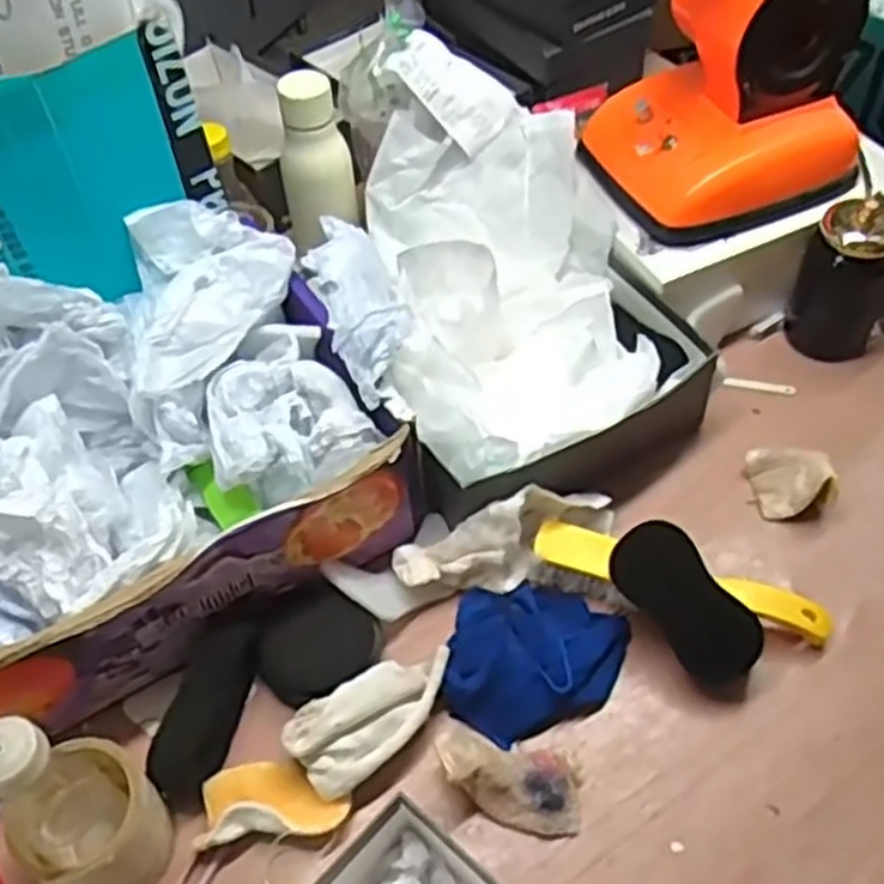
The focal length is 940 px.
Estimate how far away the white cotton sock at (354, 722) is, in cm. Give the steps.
Edge pixels: (300, 763), (448, 651)
Actual span ≈ 13.2 cm
Span in pixels = √((448 − 300)² + (763 − 651)²) = 186 px
Depth = focal length × actual span ÷ span in pixels = 940 × 13.2 ÷ 186 = 66.7 cm
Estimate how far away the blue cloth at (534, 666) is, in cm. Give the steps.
Edge pixels: (446, 665), (622, 665)
Actual span ≈ 13.2 cm
Span in pixels = 622 − 446 = 176 px
Depth = focal length × actual span ÷ span in pixels = 940 × 13.2 ÷ 176 = 70.5 cm
